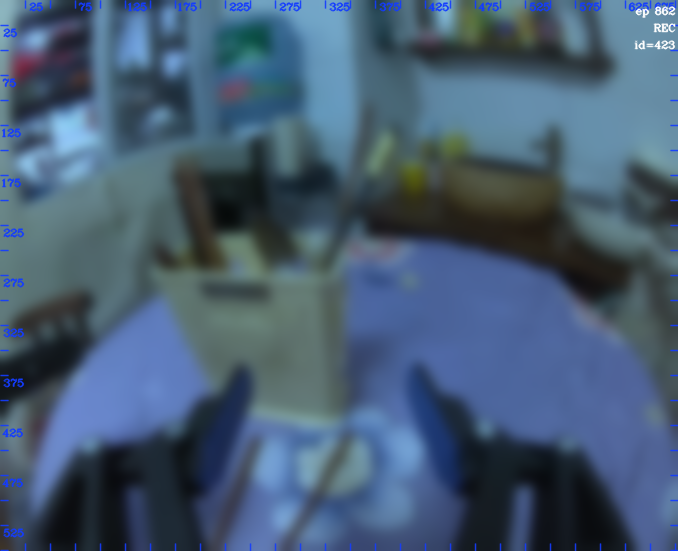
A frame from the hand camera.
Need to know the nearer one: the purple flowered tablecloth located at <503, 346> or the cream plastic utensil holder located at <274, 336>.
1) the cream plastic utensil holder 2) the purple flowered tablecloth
1)

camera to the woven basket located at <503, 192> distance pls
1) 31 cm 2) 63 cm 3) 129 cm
2)

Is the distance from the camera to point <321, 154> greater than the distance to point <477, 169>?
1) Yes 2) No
1)

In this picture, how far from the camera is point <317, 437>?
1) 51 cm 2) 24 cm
2)

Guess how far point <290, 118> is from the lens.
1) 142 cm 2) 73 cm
2)

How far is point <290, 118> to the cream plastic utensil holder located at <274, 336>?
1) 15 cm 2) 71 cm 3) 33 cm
2)

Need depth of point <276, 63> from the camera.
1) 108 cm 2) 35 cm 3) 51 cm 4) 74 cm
4)

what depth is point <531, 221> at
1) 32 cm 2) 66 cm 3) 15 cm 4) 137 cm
2)

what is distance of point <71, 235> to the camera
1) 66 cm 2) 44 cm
1)

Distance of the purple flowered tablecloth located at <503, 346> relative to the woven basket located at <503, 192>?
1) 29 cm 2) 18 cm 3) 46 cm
3)

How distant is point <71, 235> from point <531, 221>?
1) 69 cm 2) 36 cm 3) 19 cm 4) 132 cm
4)

